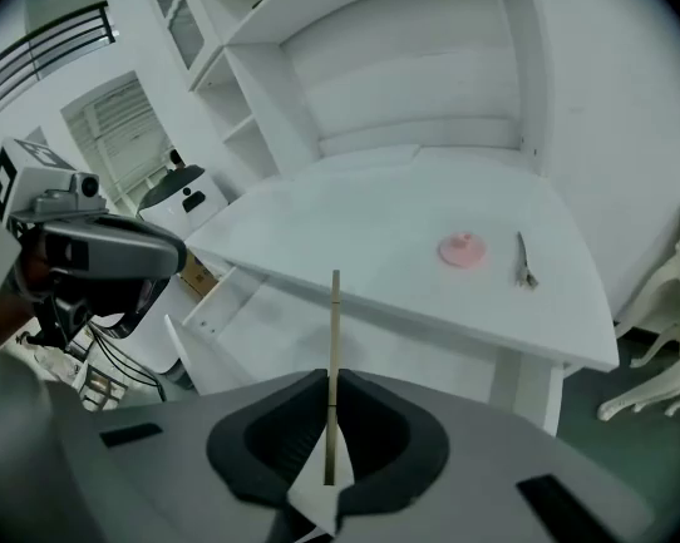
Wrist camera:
### Estimate the real-world distance between the point at <185, 222> and the point at <425, 358>. [centimeters] Roughly is fine. Format: JSON
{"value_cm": 136}

### Depth of the point at <425, 358> from the viewer, in centimeters? Roughly is fine. Format: JSON
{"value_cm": 24}

### How far into the scene is the point at <446, 230>, counting from the camera, in centimeters? Roughly is fine. Format: JSON
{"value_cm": 21}

